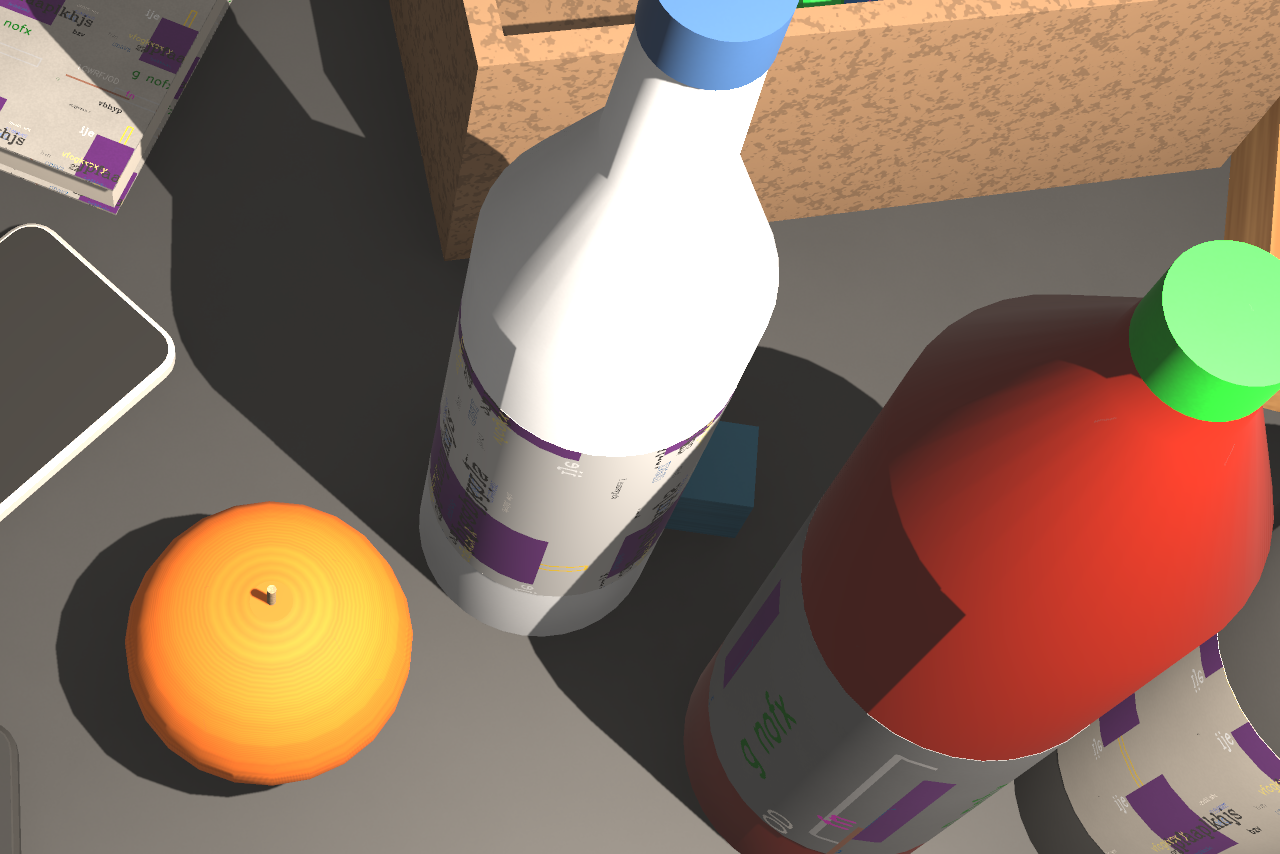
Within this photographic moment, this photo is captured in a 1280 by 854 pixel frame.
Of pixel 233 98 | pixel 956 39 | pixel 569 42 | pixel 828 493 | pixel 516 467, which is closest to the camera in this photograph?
pixel 828 493

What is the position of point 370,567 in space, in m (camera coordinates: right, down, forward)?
(-0.077, 0.040, 0.583)

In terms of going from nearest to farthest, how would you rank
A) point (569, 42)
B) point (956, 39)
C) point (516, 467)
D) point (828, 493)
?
point (828, 493) → point (516, 467) → point (569, 42) → point (956, 39)

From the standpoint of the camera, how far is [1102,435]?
15.47 inches

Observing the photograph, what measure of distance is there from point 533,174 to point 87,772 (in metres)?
0.25

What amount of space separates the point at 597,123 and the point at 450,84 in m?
0.20

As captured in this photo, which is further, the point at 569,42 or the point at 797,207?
the point at 797,207

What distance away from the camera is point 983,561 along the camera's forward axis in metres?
0.42

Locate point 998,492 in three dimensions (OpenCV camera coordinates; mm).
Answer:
(73, 13, 411)

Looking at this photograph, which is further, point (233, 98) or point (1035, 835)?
point (233, 98)

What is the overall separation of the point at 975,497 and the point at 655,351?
0.09 m

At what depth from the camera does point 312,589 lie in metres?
0.57

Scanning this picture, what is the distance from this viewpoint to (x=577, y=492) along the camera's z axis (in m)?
0.54

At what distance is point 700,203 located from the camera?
1.464 ft

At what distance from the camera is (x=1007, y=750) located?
0.49 metres

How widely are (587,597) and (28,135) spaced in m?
0.24

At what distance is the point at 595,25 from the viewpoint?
29.33 inches

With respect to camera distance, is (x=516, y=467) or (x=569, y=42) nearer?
(x=516, y=467)

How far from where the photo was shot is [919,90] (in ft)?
2.18

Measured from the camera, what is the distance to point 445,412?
56.8 cm

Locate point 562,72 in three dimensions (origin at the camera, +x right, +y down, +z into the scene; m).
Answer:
(-0.023, -0.105, 0.604)

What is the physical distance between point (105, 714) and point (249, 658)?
3.38 inches

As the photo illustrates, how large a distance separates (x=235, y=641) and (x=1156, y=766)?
25.6cm
